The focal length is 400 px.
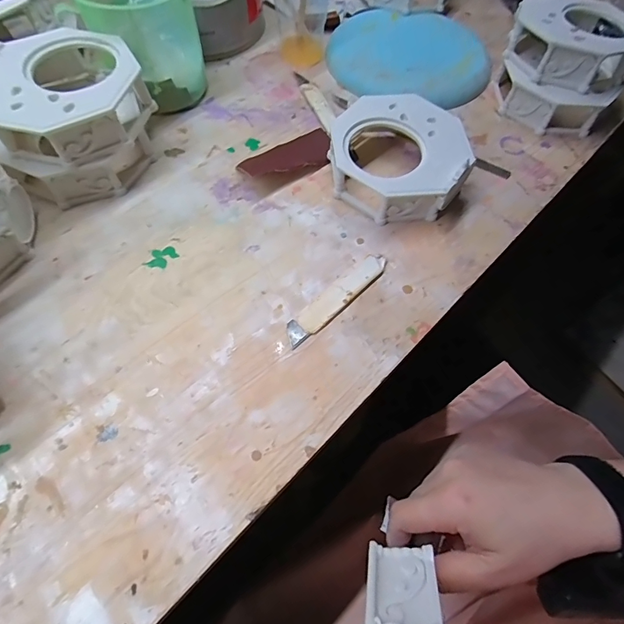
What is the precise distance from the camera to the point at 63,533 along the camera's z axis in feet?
0.759

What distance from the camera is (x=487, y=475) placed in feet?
0.785

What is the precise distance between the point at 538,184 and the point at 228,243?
29.2 centimetres

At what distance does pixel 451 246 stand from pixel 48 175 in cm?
32.6

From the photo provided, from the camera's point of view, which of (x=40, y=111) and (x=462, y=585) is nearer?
(x=462, y=585)

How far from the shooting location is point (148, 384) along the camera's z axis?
27.1 centimetres

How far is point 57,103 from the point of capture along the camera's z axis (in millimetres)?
297

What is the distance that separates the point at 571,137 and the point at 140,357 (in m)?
0.454

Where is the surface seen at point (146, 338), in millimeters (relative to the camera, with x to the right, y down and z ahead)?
(-116, 18, 287)

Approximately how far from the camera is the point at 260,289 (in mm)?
308

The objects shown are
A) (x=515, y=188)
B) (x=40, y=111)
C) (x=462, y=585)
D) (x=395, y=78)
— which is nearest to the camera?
(x=462, y=585)

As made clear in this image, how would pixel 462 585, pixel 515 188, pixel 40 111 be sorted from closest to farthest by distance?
pixel 462 585
pixel 40 111
pixel 515 188

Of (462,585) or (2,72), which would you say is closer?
(462,585)

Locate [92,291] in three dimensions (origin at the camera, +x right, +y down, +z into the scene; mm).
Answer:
(-163, -15, 305)

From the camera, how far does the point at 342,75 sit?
1.440ft

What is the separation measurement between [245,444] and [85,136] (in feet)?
0.826

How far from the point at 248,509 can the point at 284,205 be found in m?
0.237

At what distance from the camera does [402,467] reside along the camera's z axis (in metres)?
0.445

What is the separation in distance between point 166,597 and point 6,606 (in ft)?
0.266

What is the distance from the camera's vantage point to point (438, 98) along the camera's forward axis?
397 mm

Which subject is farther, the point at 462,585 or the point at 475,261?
the point at 475,261

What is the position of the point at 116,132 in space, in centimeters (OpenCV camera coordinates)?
(-14.9, -13.8, 31.2)

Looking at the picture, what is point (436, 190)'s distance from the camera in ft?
1.026
